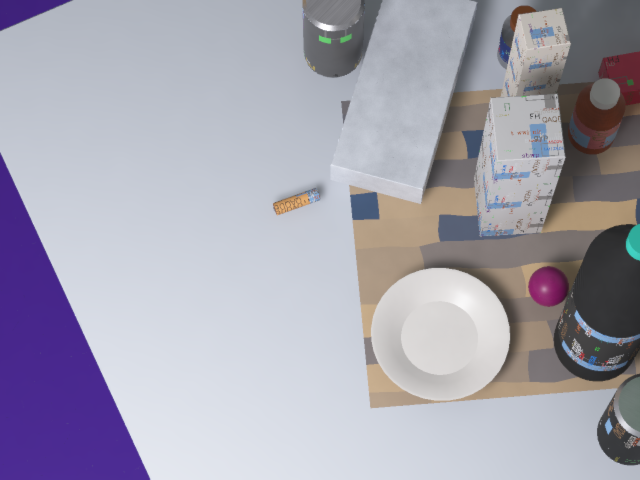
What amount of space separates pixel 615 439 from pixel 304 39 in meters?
0.548

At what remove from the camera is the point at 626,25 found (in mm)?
1983

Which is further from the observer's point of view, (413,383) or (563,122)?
(563,122)

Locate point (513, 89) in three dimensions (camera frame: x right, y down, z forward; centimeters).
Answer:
(20.4, -15.9, 185.5)

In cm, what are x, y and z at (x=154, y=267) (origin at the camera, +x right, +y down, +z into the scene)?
(-17.7, 2.9, 188.5)

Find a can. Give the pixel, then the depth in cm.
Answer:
(333, 35), 186.0 cm

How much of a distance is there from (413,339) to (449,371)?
0.167ft

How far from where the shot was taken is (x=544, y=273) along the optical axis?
1.838m

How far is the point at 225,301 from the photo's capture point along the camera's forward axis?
1.871m

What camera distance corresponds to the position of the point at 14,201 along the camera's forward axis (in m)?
2.856

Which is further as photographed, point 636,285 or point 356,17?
point 356,17

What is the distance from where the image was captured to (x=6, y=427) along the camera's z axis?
272.6 centimetres

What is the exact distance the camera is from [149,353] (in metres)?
1.851

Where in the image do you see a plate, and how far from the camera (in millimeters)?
[440,334], 1853 millimeters

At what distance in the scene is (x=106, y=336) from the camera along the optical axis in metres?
1.858

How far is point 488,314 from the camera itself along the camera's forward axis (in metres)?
1.852

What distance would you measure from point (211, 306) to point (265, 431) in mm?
148

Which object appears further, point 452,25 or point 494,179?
point 452,25

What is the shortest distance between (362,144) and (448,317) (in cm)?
20.7
